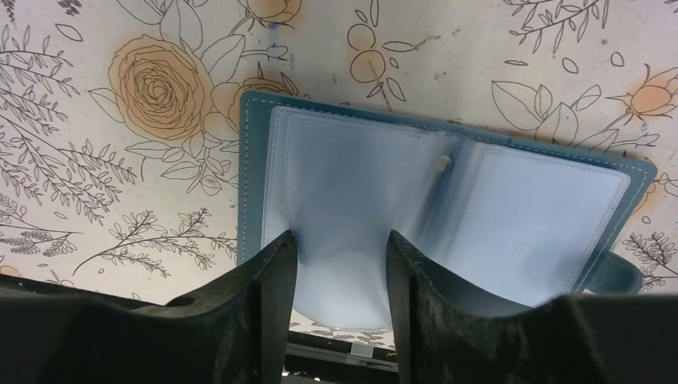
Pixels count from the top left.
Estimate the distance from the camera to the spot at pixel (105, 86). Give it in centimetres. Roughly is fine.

13 centimeters

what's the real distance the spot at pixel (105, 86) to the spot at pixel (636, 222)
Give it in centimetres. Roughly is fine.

22 centimeters

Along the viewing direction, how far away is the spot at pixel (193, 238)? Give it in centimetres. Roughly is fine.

16 centimeters

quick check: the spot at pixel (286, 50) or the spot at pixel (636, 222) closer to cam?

the spot at pixel (286, 50)

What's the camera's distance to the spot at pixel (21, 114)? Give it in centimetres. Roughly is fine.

14 centimeters

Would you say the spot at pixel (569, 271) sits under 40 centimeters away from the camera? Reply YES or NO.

YES

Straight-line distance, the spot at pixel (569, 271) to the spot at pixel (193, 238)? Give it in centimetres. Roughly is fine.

17 centimeters

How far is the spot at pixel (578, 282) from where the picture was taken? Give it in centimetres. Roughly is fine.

16 centimeters

